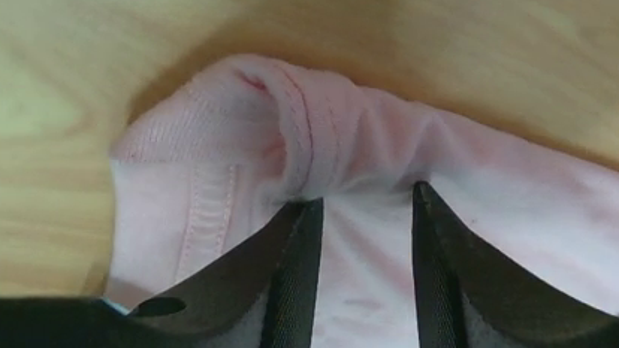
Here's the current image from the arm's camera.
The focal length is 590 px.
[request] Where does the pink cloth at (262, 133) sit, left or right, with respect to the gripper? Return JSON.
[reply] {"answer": "left"}
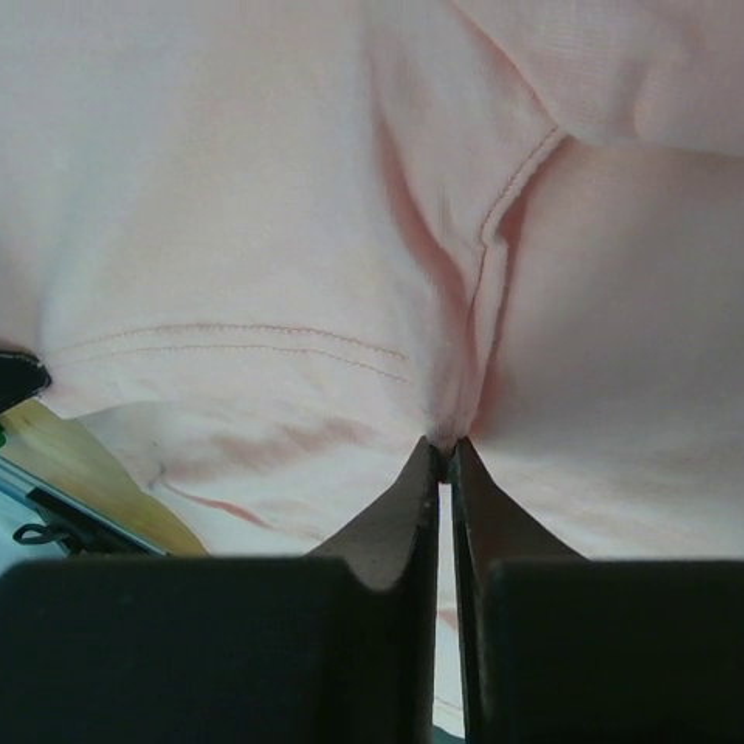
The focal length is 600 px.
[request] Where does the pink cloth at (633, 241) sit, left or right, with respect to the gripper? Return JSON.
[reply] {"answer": "right"}
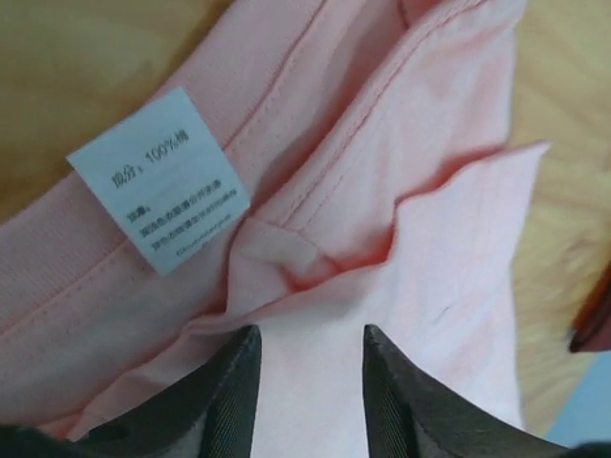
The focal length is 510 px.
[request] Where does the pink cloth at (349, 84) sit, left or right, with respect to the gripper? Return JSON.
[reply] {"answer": "right"}
